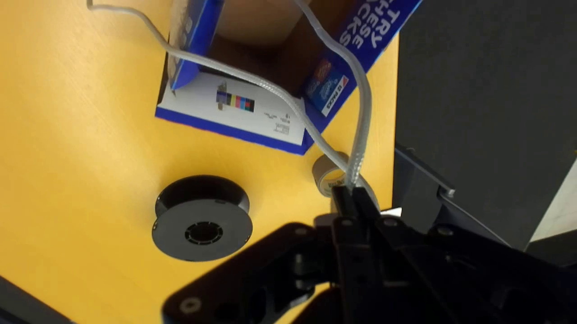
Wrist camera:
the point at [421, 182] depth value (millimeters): 1028
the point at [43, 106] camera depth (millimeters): 513
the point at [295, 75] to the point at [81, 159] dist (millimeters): 422
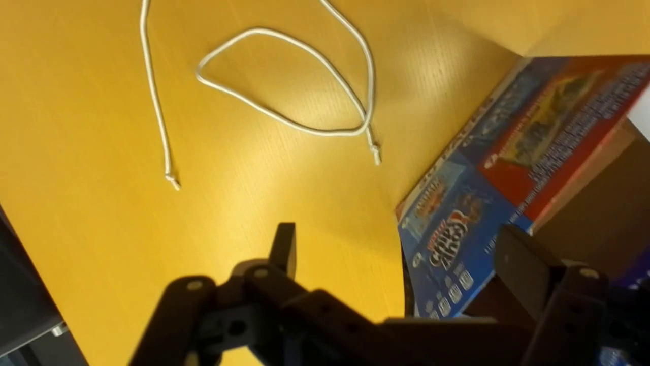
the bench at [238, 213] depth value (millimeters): 533
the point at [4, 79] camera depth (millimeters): 496
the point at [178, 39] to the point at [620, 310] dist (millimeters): 481
